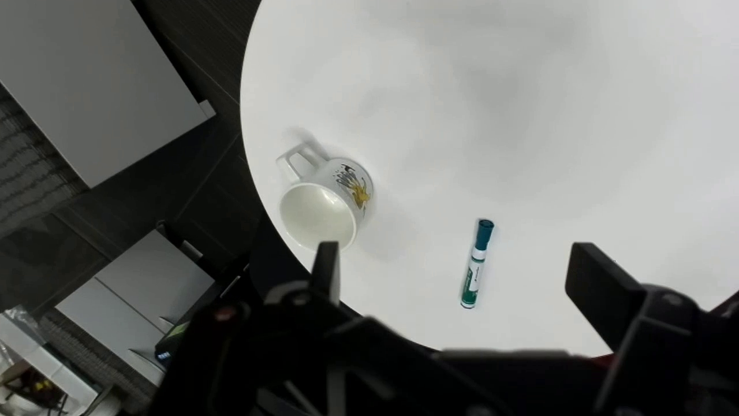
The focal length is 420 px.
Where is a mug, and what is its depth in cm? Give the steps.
Position in the image: (327, 188)
Edges: (300, 245), (333, 158)
Apparent size = √((333 − 300)² + (245 − 158)²) = 93 px
True size ≈ 10.8 cm
Distance from the camera = focal length × true size ÷ apparent size = 420 × 10.8 ÷ 93 = 48.8 cm
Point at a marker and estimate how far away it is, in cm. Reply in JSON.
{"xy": [486, 224], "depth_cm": 49.8}
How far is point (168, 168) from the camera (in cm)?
157.8
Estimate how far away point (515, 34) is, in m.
0.395
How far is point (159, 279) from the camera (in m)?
1.564
